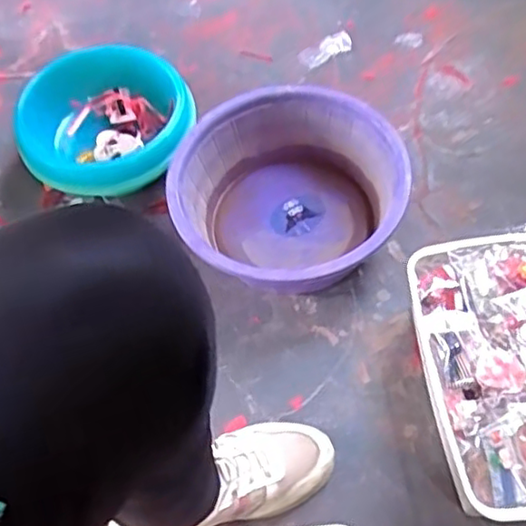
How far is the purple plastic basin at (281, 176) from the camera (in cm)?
82.2
